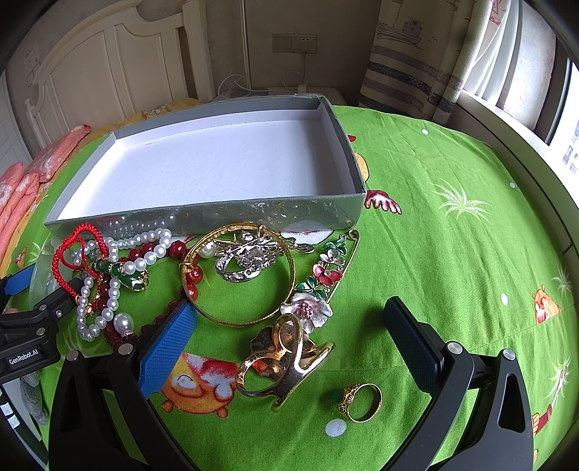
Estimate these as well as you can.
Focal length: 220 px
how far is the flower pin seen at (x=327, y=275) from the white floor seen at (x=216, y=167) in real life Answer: That's roughly 13.7 centimeters.
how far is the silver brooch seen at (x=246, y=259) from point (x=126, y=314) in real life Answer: That's roughly 8.2 centimeters.
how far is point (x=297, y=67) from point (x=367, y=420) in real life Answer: That's roughly 101.1 centimeters.
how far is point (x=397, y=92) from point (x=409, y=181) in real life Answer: That's roughly 53.0 centimeters.
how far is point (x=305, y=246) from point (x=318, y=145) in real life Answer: That's roughly 11.6 centimeters.
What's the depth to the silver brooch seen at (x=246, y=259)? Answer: Looks like 11.6 centimeters.
